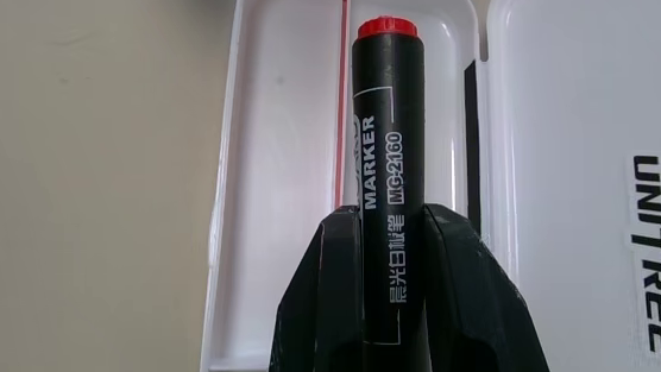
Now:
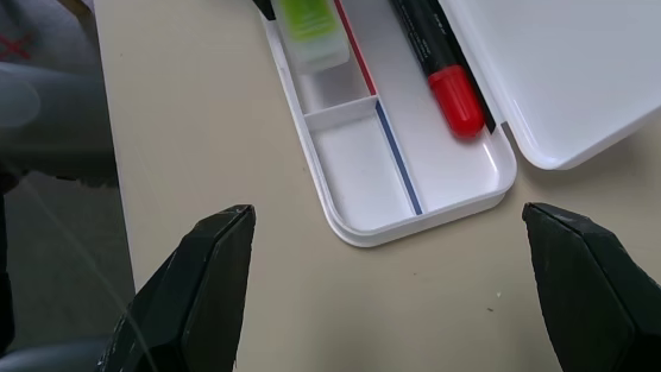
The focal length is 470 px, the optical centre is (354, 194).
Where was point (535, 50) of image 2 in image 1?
out of view
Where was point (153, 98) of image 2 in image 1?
[5, 219]
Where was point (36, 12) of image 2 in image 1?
out of view
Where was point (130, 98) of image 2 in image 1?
out of view
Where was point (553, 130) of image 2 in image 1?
out of view
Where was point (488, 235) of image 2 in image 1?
out of view
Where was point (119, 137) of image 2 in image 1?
out of view
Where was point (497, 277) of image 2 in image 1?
out of view
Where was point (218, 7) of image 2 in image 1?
[164, 97]
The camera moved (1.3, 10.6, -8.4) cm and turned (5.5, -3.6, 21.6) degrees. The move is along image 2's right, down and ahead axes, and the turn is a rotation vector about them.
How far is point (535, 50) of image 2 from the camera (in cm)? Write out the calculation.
Same point in image 1: out of view, so can't triangulate
Depth by eye ≈ 20.3 cm
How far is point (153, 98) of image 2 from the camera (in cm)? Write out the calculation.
Same point in image 1: (5, 219)
Lens distortion: small
Without the rotation = (5, 219) rotated by (-5.5, 3.6, -21.6) degrees = (82, 381)
Parallax in y = 381 - 98 = 283 px
Pixels from centre = 381 - 194 = 187 px
Depth = (focal length · move down - pixels from centre · move ahead) / parallax = (470 · 10.6 - 187 · (-8.4)) / 283 = (4982 - (-1570.8)) / 283 = 6552.8 / 283 = 23.2 cm
